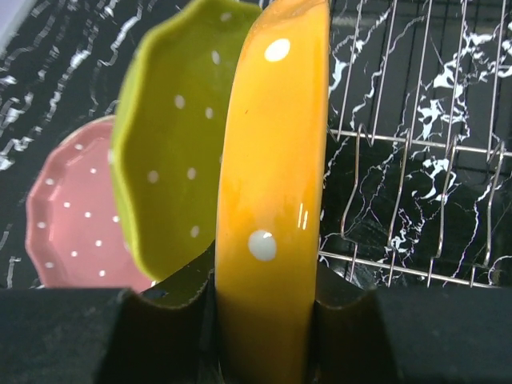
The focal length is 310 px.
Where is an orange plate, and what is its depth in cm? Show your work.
Position in the image: (274, 140)
Edges: (220, 186), (321, 194)
Span in the image = sqrt((321 - 220)^2 + (194 - 186)^2) = 101 px
Actual span ≈ 2.7 cm
Depth = focal length * actual span / span in the image = 310 * 2.7 / 101 = 8.3 cm
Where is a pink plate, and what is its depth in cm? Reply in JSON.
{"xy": [74, 243], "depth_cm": 32.4}
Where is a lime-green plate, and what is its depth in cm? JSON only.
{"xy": [157, 192], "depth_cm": 14.7}
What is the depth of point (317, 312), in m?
0.08
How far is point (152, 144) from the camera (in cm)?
14.2
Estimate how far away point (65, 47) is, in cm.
38.5
